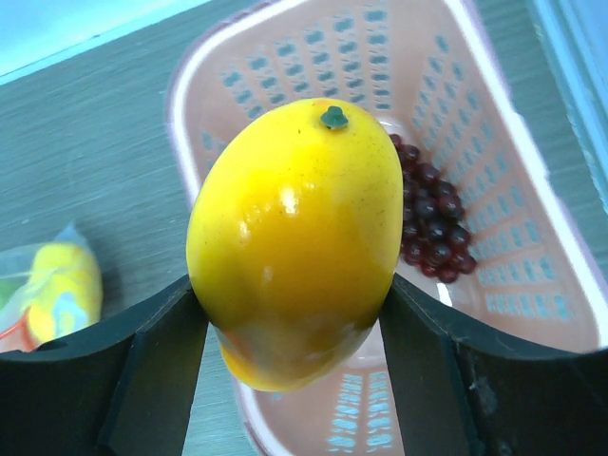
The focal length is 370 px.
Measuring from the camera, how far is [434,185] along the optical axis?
0.32 metres

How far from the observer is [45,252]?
0.37 m

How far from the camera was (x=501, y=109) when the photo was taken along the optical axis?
0.21 metres

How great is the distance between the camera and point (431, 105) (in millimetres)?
311

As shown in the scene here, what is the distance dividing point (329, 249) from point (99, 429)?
62 mm

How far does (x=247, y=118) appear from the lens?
1.008ft

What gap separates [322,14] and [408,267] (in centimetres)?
22.7

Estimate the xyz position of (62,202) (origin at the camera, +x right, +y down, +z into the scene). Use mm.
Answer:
(-302, -38, 472)

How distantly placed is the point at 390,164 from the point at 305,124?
2.7 cm

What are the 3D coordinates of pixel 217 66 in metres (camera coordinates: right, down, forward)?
(-0.057, -0.115, 0.258)

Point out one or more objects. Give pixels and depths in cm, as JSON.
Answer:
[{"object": "mango", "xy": [295, 229], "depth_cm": 9.3}, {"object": "pink basket", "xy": [518, 190], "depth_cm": 21.9}]

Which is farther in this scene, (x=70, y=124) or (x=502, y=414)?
(x=70, y=124)

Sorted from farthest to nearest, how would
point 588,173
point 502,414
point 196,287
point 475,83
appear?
point 588,173 > point 475,83 > point 196,287 > point 502,414

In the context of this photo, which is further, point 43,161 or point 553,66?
point 43,161

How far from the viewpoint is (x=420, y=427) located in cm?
9.8

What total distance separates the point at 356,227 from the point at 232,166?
3.7 cm

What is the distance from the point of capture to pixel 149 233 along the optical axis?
43.6 cm

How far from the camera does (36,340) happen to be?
0.31 m
